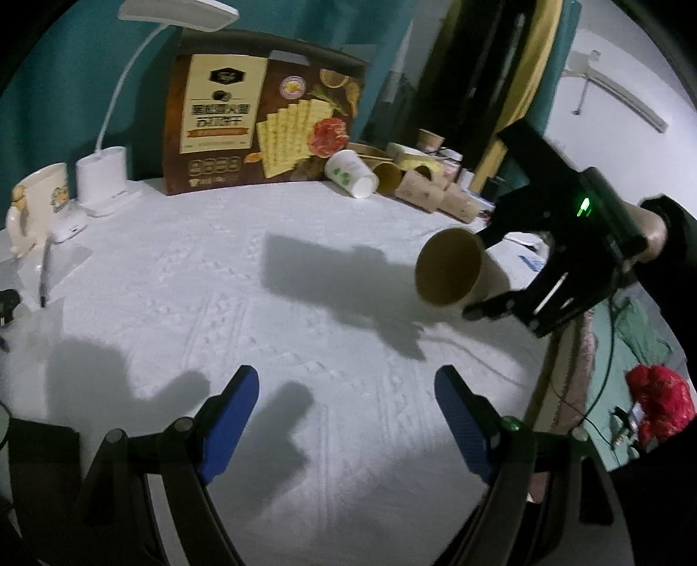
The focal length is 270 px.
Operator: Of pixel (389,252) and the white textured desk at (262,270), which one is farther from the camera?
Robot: Pixel (389,252).
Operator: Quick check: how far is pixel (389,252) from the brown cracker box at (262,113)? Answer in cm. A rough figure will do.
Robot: Around 29 cm.
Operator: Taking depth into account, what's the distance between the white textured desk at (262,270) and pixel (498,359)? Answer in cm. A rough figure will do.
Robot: Around 27 cm.
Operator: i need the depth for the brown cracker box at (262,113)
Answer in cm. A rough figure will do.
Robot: Around 32 cm.
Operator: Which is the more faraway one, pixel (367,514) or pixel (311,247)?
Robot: Pixel (311,247).
